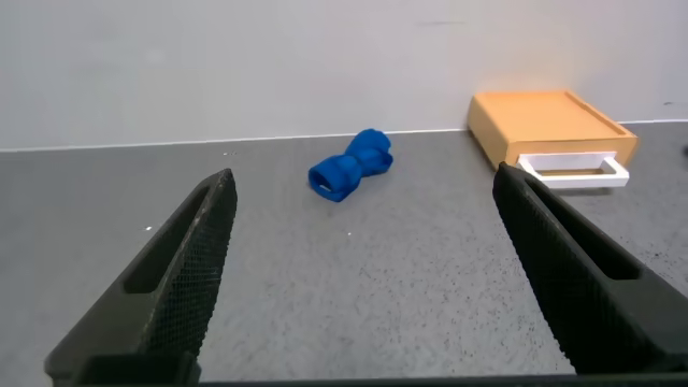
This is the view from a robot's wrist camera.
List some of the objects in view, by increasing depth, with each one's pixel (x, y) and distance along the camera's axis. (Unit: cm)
1. wooden box: [559, 138], 54.7 cm
2. blue cloth: [333, 178], 55.9 cm

